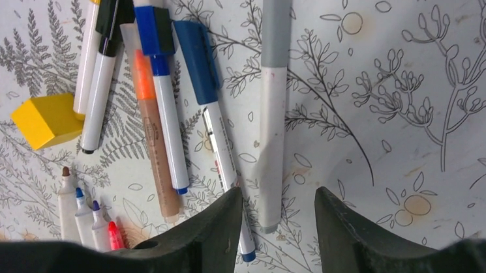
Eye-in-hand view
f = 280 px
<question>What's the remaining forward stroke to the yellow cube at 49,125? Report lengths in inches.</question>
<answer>Approx. 1.5 in.</answer>
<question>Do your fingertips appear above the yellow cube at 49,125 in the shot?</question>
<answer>No.</answer>
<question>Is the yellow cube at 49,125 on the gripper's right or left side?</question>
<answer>Left.</answer>
